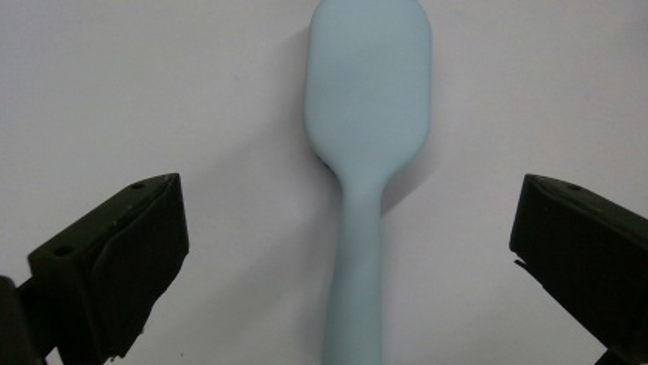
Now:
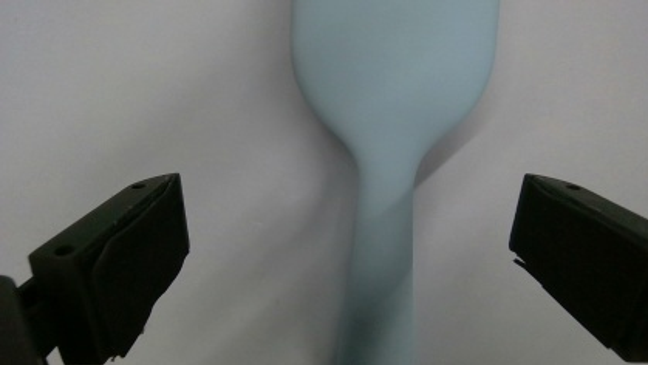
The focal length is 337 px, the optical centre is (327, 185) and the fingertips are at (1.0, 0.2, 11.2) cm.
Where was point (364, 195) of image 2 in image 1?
[346, 210]
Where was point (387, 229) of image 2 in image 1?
[364, 239]
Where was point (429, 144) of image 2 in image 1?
[392, 170]
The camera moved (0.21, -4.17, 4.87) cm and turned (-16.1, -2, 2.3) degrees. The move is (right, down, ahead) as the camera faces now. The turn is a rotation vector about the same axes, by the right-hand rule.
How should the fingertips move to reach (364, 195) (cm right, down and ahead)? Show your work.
Match in image 1: (346, 210)
Lens distortion: small
With the camera's turn undone = (346, 210) rotated by (16.1, 2, -2.3) degrees = (357, 113)
Shift in y = 113 - 195 = -82 px
Pixels from centre = 113 - 185 = -72 px
Depth = (focal length · move down - pixels from centre · move ahead) / shift = (337 · (-4.17) - (-72) · 4.87) / (-82) = (-1405.29 - (-350.64)) / (-82) = -1054.65 / (-82) = 12.9 cm
Right of the camera = (x - centre x) · depth / focal length = (364 - 327) · 12.9 / 337 = 1.4 cm
Down from the camera = (y - centre y) · depth / focal length = (195 - 185) · 12.9 / 337 = 0.4 cm
From the fingertips = (right, down, depth) - fingertips = (1.4, 0.4, 12.9) - (1.0, 0.2, 11.2) = (0.4, 0.2, 1.7) cm
Would the fingertips close on that exact spot? no
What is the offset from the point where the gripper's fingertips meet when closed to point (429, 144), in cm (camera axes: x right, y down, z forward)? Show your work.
Match in image 1: (392, 170)
Lens distortion: small
With the camera's turn undone = (392, 170) rotated by (16.1, 2, -2.3) degrees = (406, 68)
Shift in y = 68 - 144 = -76 px
Pixels from centre = 68 - 185 = -117 px
Depth = (focal length · move down - pixels from centre · move ahead) / shift = (337 · (-4.17) - (-117) · 4.87) / (-76) = (-1405.29 - (-569.79)) / (-76) = -835.5 / (-76) = 11.0 cm
Right of the camera = (x - centre x) · depth / focal length = (429 - 327) · 11.0 / 337 = 3.3 cm
Down from the camera = (y - centre y) · depth / focal length = (144 - 185) · 11.0 / 337 = -1.3 cm
From the fingertips = (right, down, depth) - fingertips = (3.3, -1.3, 11.0) - (1.0, 0.2, 11.2) = (2.3, -1.5, -0.2) cm
Would the fingertips close on that exact spot? maybe
